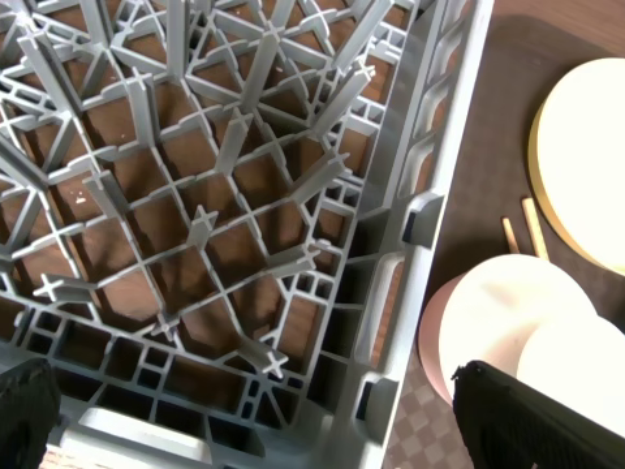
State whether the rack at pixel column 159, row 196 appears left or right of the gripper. left
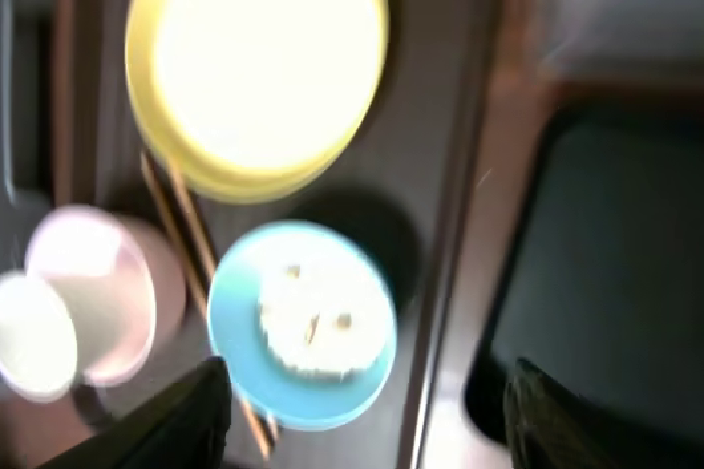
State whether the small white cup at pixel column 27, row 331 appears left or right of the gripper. left
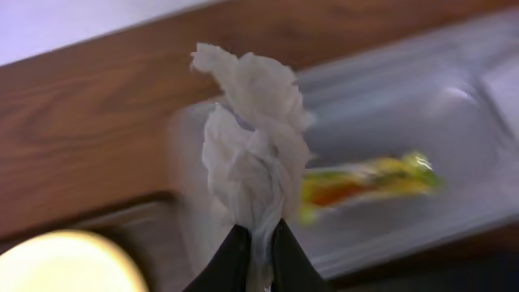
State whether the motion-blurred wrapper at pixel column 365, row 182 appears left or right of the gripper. right
